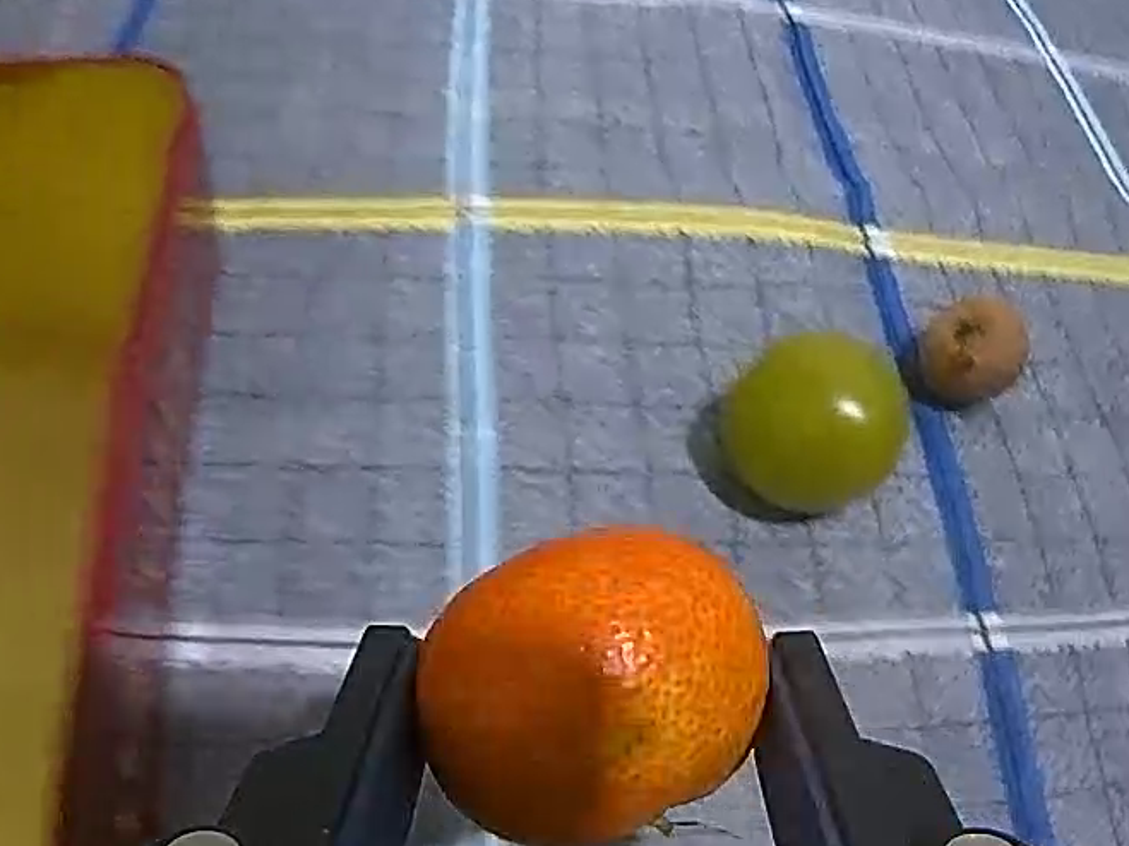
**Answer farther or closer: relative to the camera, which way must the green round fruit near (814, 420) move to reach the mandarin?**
closer

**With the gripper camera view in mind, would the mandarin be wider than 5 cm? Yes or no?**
no

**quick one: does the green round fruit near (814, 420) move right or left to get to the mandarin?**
left

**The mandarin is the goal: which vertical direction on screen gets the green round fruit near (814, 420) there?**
down

